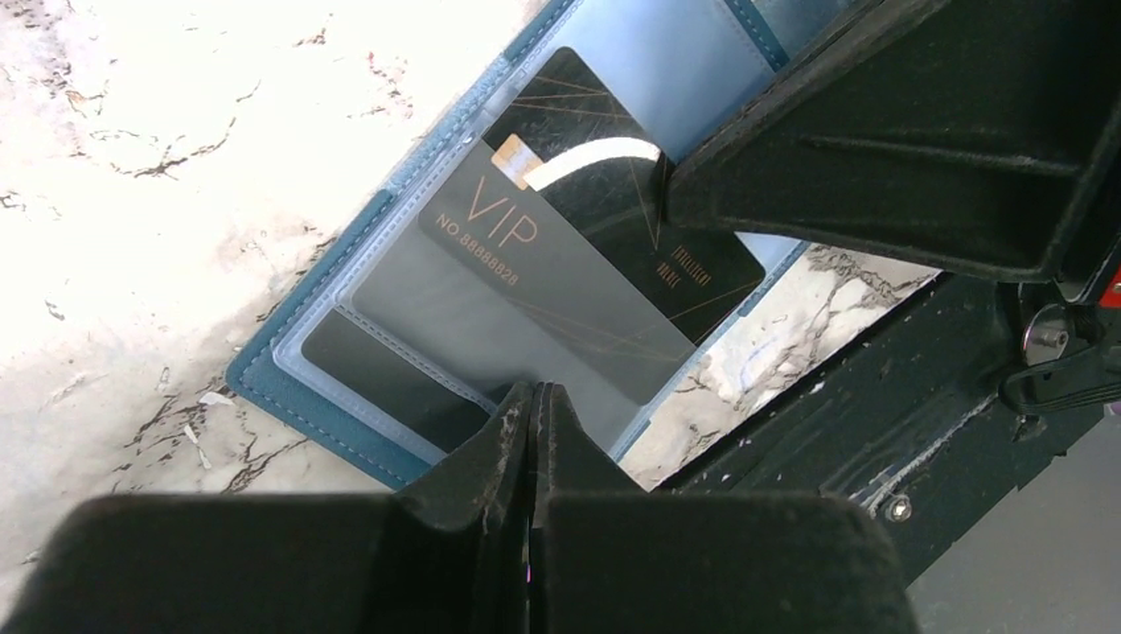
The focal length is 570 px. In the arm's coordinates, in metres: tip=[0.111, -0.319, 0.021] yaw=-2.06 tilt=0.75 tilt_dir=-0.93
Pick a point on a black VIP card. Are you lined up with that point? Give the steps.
Black VIP card: pixel (578, 155)
Going straight down, the gripper lands at: (522, 381)
Error right in the image ≈ 0.012 m
Error up in the image ≈ 0.061 m
Image right, in the arm's axes = (cos(yaw), sin(yaw)) = (cos(-2.06), sin(-2.06)) = (-0.470, -0.883)
Image up, in the arm's axes = (-sin(yaw), cos(yaw)) = (0.883, -0.470)
Move = error right × image right + error up × image up = 0.012 × (-0.470, -0.883) + 0.061 × (0.883, -0.470) = (0.048, -0.039) m
New position = tip + move = (0.111, -0.319) + (0.048, -0.039) = (0.159, -0.358) m
Distance to move = √(0.048² + (-0.039)²) = 0.062 m
Lined up (within 0.02 m)? 0.062 ≥ 0.02, so no
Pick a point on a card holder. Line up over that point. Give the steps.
Card holder: pixel (368, 406)
Going straight down, the gripper lands at: (522, 381)
Error right in the image ≈ -0.041 m
Error up in the image ≈ 0.001 m
Image right, in the arm's axes = (cos(yaw), sin(yaw)) = (cos(-2.06), sin(-2.06)) = (-0.470, -0.883)
Image up, in the arm's axes = (-sin(yaw), cos(yaw)) = (0.883, -0.470)
Move = error right × image right + error up × image up = -0.041 × (-0.470, -0.883) + 0.001 × (0.883, -0.470) = (0.020, 0.036) m
New position = tip + move = (0.111, -0.319) + (0.020, 0.036) = (0.131, -0.283) m
Distance to move = √(0.020² + 0.036²) = 0.041 m
Lined up before moving (within 0.02 m)? 0.041 ≥ 0.02, so no
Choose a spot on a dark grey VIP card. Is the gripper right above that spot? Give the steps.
Dark grey VIP card: pixel (340, 349)
Going straight down, the gripper lands at: (522, 381)
Error right in the image ≈ -0.047 m
Error up in the image ≈ 0.016 m
Image right, in the arm's axes = (cos(yaw), sin(yaw)) = (cos(-2.06), sin(-2.06)) = (-0.470, -0.883)
Image up, in the arm's axes = (-sin(yaw), cos(yaw)) = (0.883, -0.470)
Move = error right × image right + error up × image up = -0.047 × (-0.470, -0.883) + 0.016 × (0.883, -0.470) = (0.036, 0.034) m
New position = tip + move = (0.111, -0.319) + (0.036, 0.034) = (0.147, -0.285) m
Distance to move = √(0.036² + 0.034²) = 0.050 m
Lined up (within 0.02 m)? 0.050 ≥ 0.02, so no
